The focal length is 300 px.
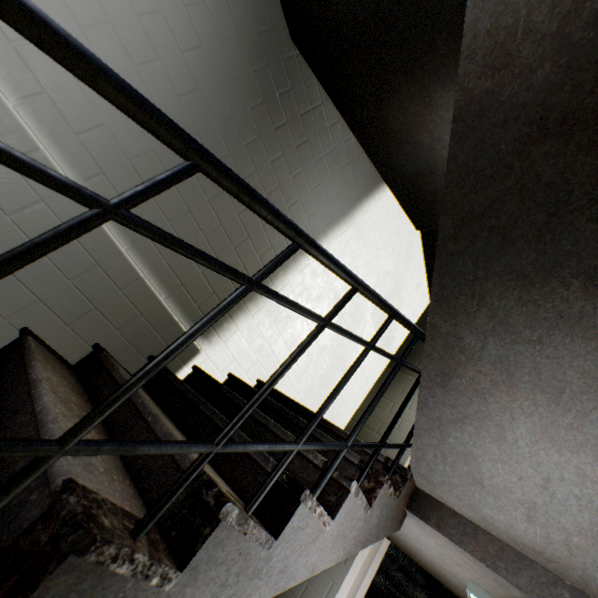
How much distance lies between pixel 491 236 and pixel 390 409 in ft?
11.0

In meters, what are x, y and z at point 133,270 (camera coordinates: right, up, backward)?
(-1.05, 0.18, -1.90)

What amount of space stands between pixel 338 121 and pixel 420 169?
103 cm

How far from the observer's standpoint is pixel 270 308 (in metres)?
2.77

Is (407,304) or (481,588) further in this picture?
(407,304)

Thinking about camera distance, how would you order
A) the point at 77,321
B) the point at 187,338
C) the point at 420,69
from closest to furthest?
the point at 187,338
the point at 77,321
the point at 420,69

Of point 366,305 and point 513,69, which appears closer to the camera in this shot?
point 513,69

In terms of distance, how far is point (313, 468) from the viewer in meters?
1.42

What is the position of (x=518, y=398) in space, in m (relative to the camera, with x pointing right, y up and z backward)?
(0.95, -0.43, -1.30)

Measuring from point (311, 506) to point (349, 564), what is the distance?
2701 millimetres

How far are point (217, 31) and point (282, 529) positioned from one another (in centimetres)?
278

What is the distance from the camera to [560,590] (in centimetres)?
139

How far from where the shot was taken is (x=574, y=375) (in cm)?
115

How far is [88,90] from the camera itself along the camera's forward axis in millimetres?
1590

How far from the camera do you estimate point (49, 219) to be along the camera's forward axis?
158 cm

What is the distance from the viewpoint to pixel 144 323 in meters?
2.01

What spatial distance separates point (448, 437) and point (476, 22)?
186 centimetres

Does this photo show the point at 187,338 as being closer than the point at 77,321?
Yes

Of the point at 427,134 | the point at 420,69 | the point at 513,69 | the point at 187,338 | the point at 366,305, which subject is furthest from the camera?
the point at 366,305

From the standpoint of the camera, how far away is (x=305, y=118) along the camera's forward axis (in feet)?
8.67

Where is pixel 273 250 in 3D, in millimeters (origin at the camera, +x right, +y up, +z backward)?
(-229, 429, -2668)

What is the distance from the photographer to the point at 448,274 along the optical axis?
142 centimetres

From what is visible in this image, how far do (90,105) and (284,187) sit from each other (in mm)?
1425
